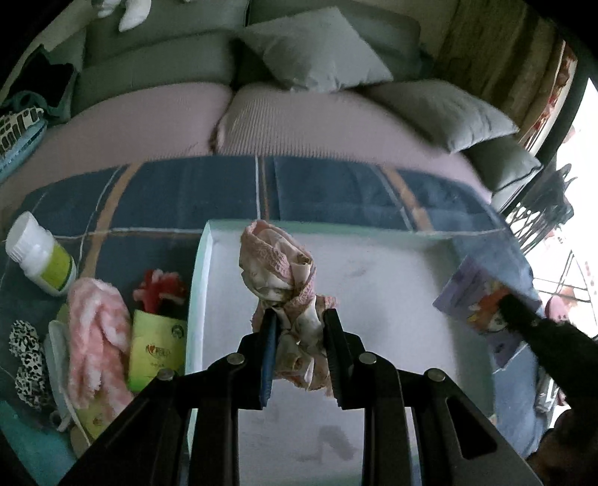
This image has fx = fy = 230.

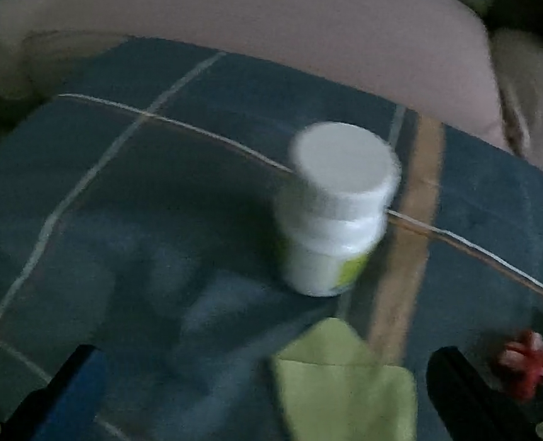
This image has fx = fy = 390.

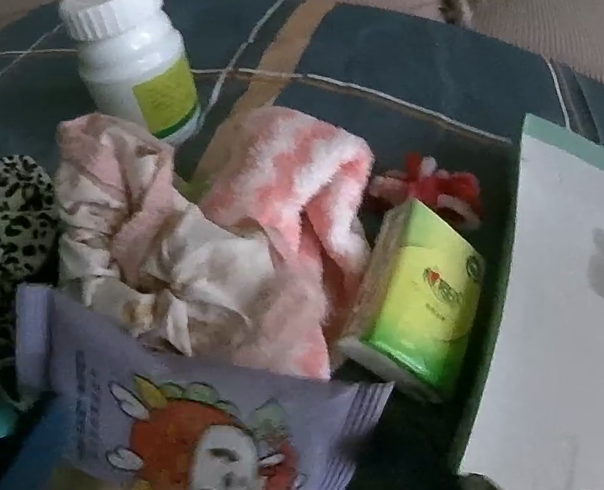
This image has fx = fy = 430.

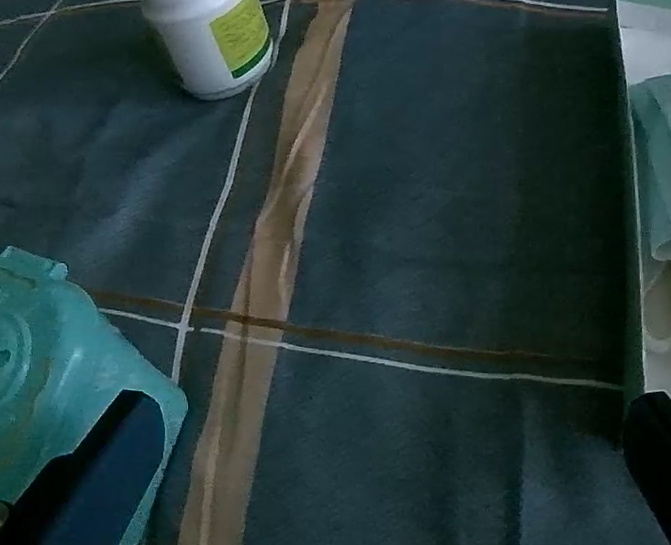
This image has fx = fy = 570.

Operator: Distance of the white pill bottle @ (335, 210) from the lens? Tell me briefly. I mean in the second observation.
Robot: Looks like 170 mm.
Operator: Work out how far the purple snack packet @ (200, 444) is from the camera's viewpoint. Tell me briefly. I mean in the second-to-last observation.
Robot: Its depth is about 93 mm.
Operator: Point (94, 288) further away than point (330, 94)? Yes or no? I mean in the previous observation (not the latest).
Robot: No.
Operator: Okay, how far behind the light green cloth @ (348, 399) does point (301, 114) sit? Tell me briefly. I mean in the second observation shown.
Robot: Depth difference is 139 mm.
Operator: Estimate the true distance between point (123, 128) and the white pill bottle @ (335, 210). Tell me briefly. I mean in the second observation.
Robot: approx 209 mm
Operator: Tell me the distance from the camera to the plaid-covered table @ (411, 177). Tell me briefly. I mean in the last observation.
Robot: Roughly 235 mm.
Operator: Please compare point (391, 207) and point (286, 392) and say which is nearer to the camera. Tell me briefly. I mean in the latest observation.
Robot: That's point (286, 392).
